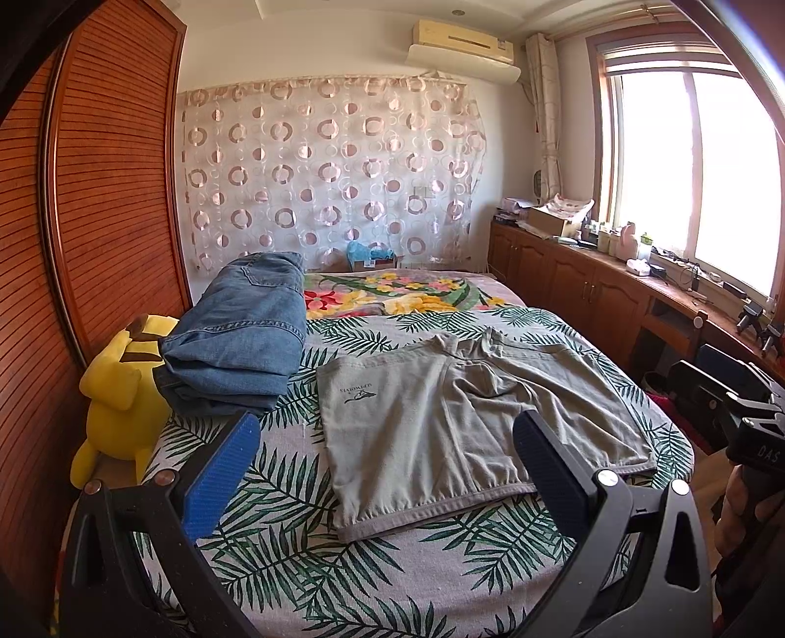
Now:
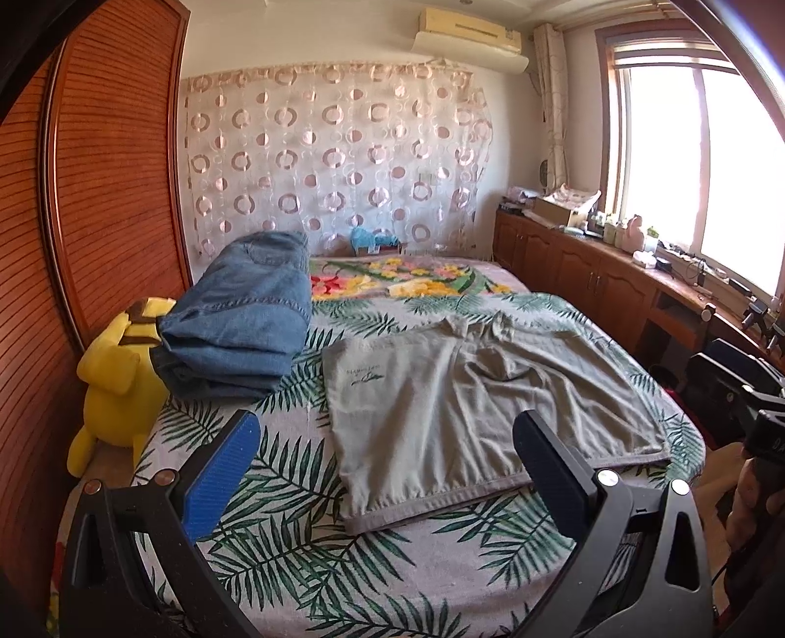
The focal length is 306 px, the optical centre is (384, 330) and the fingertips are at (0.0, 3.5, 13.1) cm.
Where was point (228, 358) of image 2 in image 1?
[228, 379]
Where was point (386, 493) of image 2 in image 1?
[375, 505]
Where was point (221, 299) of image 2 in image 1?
[220, 322]
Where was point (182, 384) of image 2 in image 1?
[184, 402]
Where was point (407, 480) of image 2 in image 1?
[395, 493]
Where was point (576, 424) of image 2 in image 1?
[561, 437]
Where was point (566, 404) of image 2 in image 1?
[551, 417]
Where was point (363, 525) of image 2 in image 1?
[354, 534]
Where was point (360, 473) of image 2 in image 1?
[351, 486]
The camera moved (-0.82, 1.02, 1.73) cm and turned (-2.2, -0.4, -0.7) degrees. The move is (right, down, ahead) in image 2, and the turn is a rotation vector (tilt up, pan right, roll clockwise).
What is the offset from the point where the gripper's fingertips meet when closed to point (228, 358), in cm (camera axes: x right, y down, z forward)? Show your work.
In image 1: (228, 379)
Lens distortion: too large to triangulate
Depth ≈ 26.6 cm
Right of the camera ≈ -15.0 cm
Down from the camera ≈ 2.7 cm
From the fingertips = (right, down, depth) - fingertips = (-15.0, 2.7, 26.6) - (0.0, 3.5, 13.1) = (-15.0, -0.8, 13.5) cm
Between the fingers? no
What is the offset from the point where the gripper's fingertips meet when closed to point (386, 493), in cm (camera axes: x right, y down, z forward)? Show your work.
In image 1: (375, 505)
Lens distortion: too large to triangulate
Depth ≈ 20.3 cm
Right of the camera ≈ 0.1 cm
Down from the camera ≈ 12.1 cm
From the fingertips = (right, down, depth) - fingertips = (0.1, 12.1, 20.3) - (0.0, 3.5, 13.1) = (0.1, 8.6, 7.2) cm
Between the fingers? no
